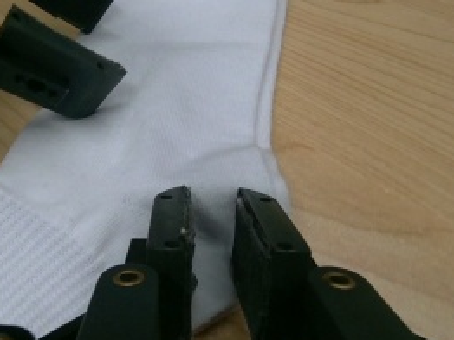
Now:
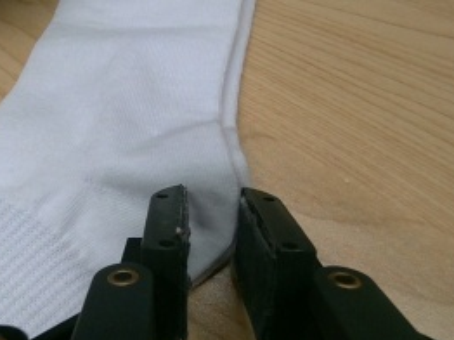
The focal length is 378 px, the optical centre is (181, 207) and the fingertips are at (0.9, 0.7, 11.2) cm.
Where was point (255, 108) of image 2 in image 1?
[291, 118]
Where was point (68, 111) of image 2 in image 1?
[105, 130]
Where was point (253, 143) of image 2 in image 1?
[292, 153]
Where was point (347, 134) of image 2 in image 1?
[384, 144]
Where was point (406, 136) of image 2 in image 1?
[442, 146]
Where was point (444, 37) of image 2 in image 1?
out of view
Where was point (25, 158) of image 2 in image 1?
[60, 174]
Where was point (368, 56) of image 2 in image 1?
[398, 66]
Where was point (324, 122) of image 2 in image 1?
[361, 132]
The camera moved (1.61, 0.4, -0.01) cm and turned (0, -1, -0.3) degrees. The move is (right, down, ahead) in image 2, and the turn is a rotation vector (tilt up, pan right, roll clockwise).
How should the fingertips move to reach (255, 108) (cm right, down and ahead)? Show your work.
In image 1: (291, 118)
Lens distortion: small
Without the rotation = (291, 118) rotated by (0, 1, 0.3) degrees = (299, 118)
Parallax in x = 299 − 255 = 44 px
Pixels from centre = 299 − 181 = 118 px
Depth = (focal length × move right − pixels from centre × move ahead) ÷ parallax = (378 × 1.61 − 118 × (-0.01)) ÷ 44 = (608.58 − (-1.18)) ÷ 44 = 609.76 ÷ 44 = 13.9 cm
Right of the camera = (x − centre x) × depth ÷ focal length = (255 − 181) × 13.9 ÷ 378 = 2.7 cm
Down from the camera = (y − centre y) × depth ÷ focal length = (108 − 207) × 13.9 ÷ 378 = -3.6 cm
From the fingertips = (right, down, depth) − fingertips = (2.7, -3.6, 13.9) − (0.9, 0.7, 11.2) = (1.8, -4.3, 2.7) cm
Is that point where the fingertips would close? no
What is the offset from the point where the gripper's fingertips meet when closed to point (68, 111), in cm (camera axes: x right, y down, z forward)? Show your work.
In image 1: (105, 130)
Lens distortion: small
Without the rotation = (105, 130) rotated by (0, 1, 0.3) degrees = (112, 130)
Parallax in x = 112 − 68 = 44 px
Pixels from centre = 112 − 181 = -69 px
Depth = (focal length × move right − pixels from centre × move ahead) ÷ parallax = (378 × 1.61 − (-69) × (-0.01)) ÷ 44 = (608.58 − 0.69) ÷ 44 = 607.89 ÷ 44 = 13.8 cm
Right of the camera = (x − centre x) × depth ÷ focal length = (68 − 181) × 13.8 ÷ 378 = -4.1 cm
Down from the camera = (y − centre y) × depth ÷ focal length = (111 − 207) × 13.8 ÷ 378 = -3.5 cm
From the fingertips = (right, down, depth) − fingertips = (-4.1, -3.5, 13.8) − (0.9, 0.7, 11.2) = (-5.0, -4.2, 2.6) cm
Is that point where the fingertips would close? no
